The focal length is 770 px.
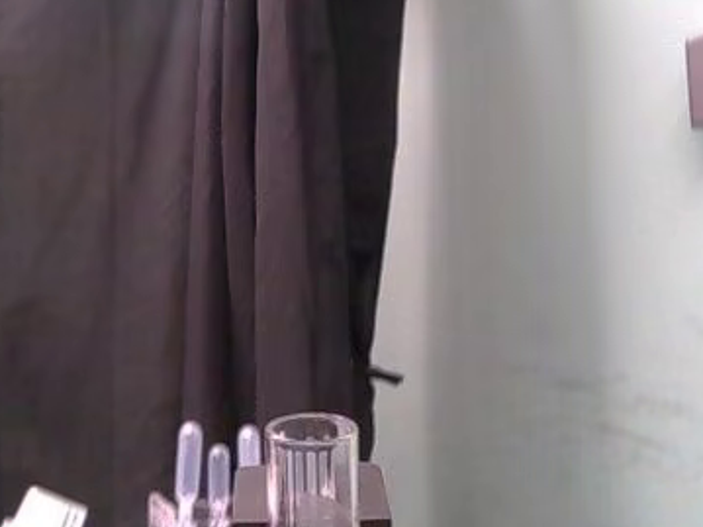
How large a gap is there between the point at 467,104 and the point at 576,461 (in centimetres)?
55.0

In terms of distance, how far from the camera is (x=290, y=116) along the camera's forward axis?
0.982 m

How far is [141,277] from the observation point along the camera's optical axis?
117.4cm

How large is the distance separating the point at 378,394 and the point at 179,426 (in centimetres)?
46.4

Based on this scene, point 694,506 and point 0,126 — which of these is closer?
point 694,506

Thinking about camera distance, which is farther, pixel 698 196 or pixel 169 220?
pixel 169 220

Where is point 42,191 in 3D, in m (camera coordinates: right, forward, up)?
(-0.486, 1.163, 0.114)

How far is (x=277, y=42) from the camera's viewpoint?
99.2 cm

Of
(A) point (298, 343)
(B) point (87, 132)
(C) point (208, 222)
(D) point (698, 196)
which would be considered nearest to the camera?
(D) point (698, 196)

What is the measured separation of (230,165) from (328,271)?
0.654ft

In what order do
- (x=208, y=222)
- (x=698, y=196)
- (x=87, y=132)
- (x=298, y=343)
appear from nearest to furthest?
1. (x=698, y=196)
2. (x=298, y=343)
3. (x=208, y=222)
4. (x=87, y=132)

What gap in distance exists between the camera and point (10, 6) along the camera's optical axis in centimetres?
114.9

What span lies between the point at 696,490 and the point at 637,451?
0.263ft

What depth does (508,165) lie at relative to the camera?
1132 mm

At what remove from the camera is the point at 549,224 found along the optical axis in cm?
104.8

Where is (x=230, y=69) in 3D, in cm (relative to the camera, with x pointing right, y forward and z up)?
(-16.9, 104.7, 27.0)

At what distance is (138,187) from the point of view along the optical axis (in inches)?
47.03

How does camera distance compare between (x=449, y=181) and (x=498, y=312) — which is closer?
(x=498, y=312)

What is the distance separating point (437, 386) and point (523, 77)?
0.512m

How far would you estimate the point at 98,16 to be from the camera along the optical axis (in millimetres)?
1190

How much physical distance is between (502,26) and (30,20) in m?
0.729

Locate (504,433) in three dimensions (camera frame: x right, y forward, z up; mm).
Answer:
(212, 1134, -239)

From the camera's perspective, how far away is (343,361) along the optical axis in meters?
1.016
